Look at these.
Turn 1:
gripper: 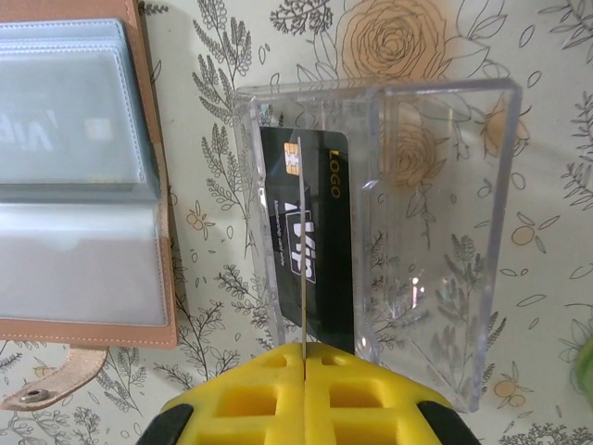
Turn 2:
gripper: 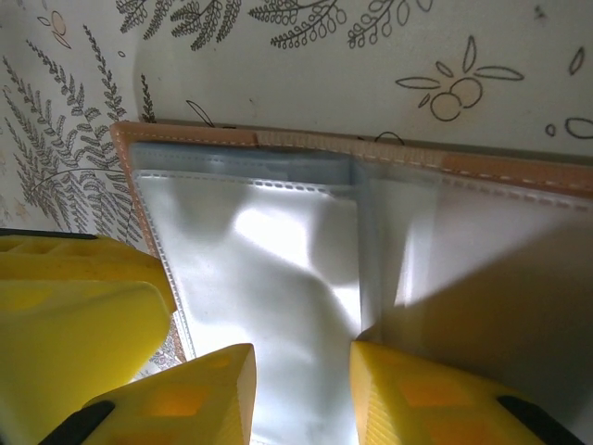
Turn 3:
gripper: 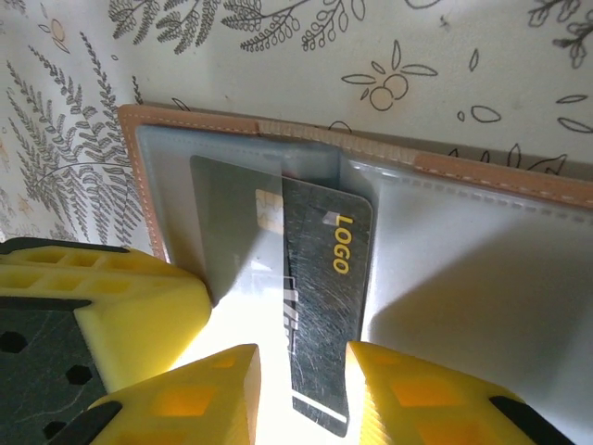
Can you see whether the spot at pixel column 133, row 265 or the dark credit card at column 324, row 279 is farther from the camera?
The spot at pixel column 133, row 265 is farther.
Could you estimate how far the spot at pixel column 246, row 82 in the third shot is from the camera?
9.4 centimeters, roughly.
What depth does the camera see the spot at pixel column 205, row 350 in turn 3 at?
Maybe 15.0 centimeters.
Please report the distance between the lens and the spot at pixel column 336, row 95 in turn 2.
Looks like 7.4 centimeters.
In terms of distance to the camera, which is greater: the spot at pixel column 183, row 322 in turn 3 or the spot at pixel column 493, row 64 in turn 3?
I'd go with the spot at pixel column 183, row 322 in turn 3.
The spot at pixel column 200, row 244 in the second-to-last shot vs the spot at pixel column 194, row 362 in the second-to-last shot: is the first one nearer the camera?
Nope
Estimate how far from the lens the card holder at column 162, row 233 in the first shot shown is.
Somewhere near 16.6 centimeters.
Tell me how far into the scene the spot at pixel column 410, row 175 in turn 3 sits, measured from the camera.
7.5 centimeters, roughly.
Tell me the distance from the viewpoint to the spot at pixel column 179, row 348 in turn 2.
Somewhere near 16.8 centimeters.
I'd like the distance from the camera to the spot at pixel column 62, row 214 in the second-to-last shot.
It's roughly 18.8 centimeters from the lens.
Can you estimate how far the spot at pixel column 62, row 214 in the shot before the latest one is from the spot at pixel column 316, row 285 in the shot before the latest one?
Roughly 16.2 centimeters in a straight line.
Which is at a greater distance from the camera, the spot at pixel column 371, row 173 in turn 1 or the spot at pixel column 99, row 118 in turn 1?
The spot at pixel column 99, row 118 in turn 1 is further away.
